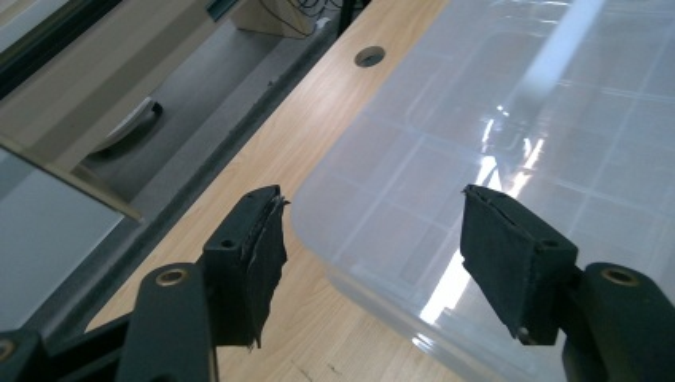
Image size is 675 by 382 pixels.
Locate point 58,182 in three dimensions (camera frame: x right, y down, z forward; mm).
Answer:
(-917, -30, 1123)

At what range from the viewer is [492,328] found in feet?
0.964

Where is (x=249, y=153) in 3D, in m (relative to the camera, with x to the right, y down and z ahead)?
(-0.129, -0.055, 0.505)

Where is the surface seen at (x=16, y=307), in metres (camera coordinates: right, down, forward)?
(-1.074, 0.391, 1.150)

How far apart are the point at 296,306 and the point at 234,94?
1466 mm

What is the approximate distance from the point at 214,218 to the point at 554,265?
1.446ft

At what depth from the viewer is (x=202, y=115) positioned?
5.328 ft

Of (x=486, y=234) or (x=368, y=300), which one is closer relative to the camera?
(x=486, y=234)

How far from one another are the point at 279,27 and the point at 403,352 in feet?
5.718

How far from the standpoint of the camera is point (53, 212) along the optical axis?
44.81 inches

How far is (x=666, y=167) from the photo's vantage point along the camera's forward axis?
30.6 cm

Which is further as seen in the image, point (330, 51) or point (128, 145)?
point (128, 145)

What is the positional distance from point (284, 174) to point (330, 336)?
21.8 cm

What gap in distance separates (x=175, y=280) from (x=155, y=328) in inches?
0.54

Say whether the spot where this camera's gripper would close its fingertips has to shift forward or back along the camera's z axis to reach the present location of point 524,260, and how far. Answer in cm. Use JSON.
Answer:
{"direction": "back", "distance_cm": 3.7}

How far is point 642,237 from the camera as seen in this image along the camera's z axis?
28.9 cm

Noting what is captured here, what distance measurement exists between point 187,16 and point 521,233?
1525mm

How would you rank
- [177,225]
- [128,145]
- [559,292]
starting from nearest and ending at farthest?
[559,292]
[177,225]
[128,145]

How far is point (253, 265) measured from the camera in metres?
0.080

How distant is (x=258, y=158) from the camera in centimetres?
49.4

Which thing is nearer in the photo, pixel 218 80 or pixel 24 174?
pixel 24 174

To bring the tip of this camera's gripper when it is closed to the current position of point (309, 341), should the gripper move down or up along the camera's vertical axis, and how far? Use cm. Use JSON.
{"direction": "down", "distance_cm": 13.9}

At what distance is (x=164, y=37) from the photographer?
4.170 ft

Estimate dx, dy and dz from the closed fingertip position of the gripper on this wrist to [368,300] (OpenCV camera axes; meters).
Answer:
(0.021, 0.100, 0.227)

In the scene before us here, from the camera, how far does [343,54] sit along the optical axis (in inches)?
22.15

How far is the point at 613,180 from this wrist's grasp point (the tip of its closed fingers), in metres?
0.317

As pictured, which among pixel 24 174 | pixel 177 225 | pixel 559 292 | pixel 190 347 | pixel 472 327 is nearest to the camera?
pixel 190 347
